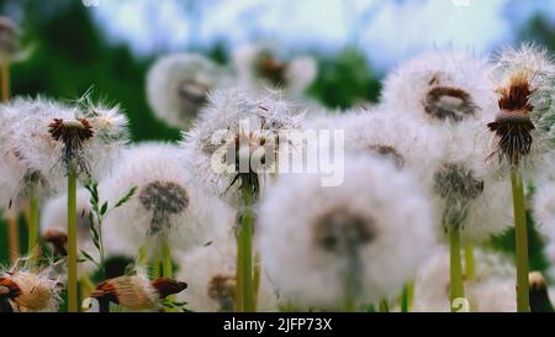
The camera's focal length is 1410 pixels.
[INFO] the withered dandelion bud at (136,291) distance from lens (millimetres): 430
[INFO] the withered dandelion bud at (136,291) span (millimetres): 29
[INFO] camera-to-white fluffy dandelion ball at (344,233) distance (millimetres): 371
[INFO] object width the drooping brown seed head at (514,120) (millimetres): 14
[INFO] width across the white fluffy dandelion ball at (344,233) (millimetres): 46
[INFO] required jaw opening for the withered dandelion bud at (136,291) (millimetres): 10
[INFO] spatial distance the dandelion stem at (521,241) to the drooping brown seed head at (514,120) (millimetres): 37
[INFO] width across the dandelion stem at (521,241) (millimetres): 3
